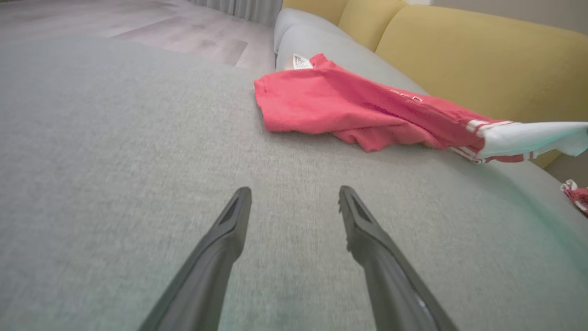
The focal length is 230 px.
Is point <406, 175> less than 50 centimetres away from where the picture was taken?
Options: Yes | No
Yes
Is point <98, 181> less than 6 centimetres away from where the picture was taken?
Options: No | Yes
No
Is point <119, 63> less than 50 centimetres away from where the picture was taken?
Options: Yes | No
Yes
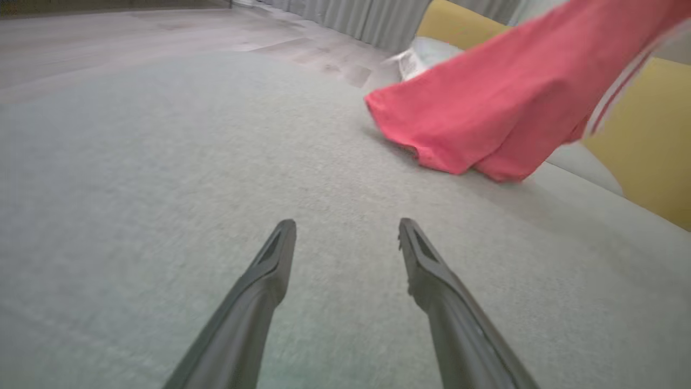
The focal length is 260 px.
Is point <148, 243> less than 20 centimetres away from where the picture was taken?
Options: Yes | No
Yes
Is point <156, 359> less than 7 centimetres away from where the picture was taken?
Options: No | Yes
No
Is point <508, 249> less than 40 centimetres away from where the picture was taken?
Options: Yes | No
Yes
